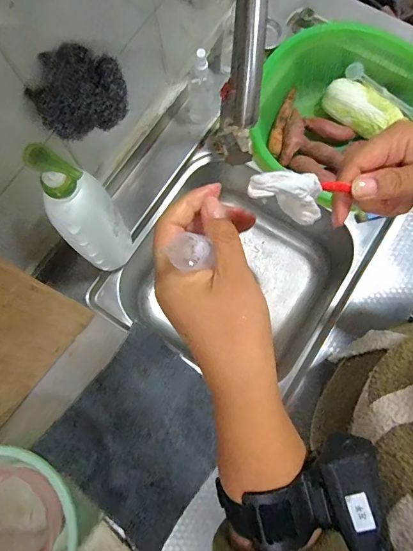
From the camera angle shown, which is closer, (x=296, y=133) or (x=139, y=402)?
(x=139, y=402)

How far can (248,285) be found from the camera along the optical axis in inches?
9.26

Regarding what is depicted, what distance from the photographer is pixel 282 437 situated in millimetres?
236

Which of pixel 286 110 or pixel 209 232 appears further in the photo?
pixel 286 110

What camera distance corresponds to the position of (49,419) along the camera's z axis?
584 millimetres

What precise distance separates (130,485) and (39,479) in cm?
13.0

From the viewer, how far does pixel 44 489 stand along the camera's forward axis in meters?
0.519

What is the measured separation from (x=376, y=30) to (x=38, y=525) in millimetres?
1026

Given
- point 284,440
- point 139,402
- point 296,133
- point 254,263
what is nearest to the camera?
point 284,440

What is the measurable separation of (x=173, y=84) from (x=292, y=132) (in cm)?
24.7

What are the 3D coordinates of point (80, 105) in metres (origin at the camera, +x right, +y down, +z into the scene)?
(-0.149, -0.200, 0.449)

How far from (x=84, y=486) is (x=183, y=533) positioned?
0.523 feet

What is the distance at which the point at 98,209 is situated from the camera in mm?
487

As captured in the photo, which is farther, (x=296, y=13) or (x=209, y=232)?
(x=296, y=13)

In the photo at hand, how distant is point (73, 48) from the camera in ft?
1.411

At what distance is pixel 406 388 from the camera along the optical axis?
1.083 ft

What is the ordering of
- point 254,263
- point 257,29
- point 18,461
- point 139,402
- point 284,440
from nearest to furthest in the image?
point 284,440
point 257,29
point 18,461
point 139,402
point 254,263

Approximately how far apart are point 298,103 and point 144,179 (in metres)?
0.419

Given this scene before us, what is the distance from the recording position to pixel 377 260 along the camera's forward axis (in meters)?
0.665

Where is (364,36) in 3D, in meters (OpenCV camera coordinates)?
(0.308, -0.468, 0.746)

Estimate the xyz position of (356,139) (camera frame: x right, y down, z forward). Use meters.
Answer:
(0.317, -0.289, 0.807)

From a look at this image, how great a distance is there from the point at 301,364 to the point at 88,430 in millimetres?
352

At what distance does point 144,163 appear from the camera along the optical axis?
73.6 centimetres
